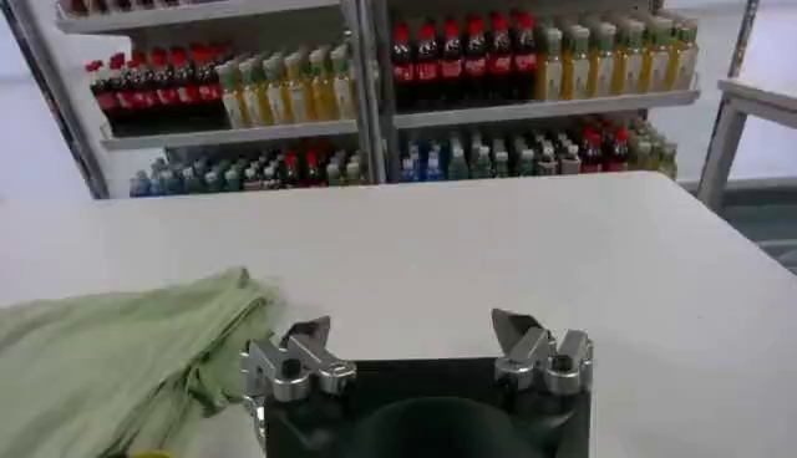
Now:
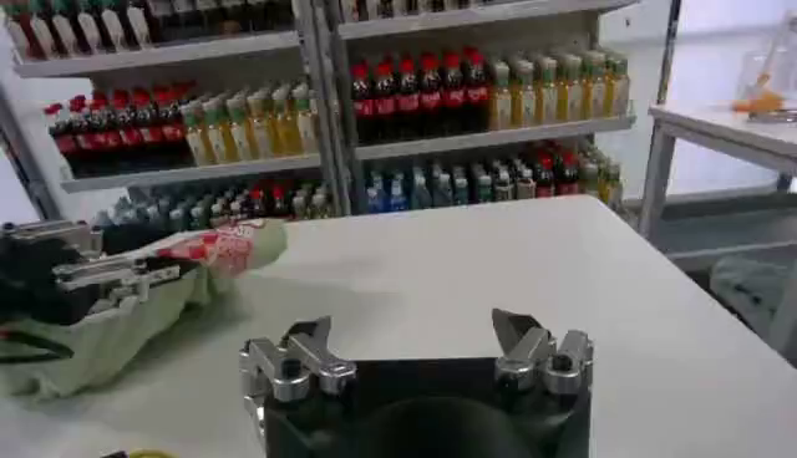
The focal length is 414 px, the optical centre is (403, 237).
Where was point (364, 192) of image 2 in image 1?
[399, 162]
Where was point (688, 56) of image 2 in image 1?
[765, 24]
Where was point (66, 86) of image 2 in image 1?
[107, 43]
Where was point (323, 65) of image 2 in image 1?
[363, 26]
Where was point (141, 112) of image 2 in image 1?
[178, 71]
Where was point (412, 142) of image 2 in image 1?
[453, 111]
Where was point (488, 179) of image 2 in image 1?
[531, 154]
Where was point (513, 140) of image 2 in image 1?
[562, 112]
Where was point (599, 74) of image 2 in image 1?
[664, 41]
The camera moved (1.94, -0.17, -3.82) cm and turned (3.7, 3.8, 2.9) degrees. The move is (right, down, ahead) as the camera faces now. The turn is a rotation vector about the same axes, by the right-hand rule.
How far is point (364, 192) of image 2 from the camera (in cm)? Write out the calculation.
In image 1: (399, 162)
Lens distortion: small
Corrected for the turn = (399, 162) rotated by (-3.7, -3.8, -2.9) degrees = (369, 190)
Disparity in x = 369 - 364 = 5 px, too small to triangulate
Estimated depth ~ 137.0 cm
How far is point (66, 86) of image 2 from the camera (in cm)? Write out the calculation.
In image 1: (107, 43)
Lens distortion: small
Corrected for the turn = (107, 43) rotated by (-3.7, -3.8, -2.9) degrees = (63, 82)
Disparity in y = 82 - 86 = -4 px, too small to triangulate
Estimated depth ~ 179.5 cm
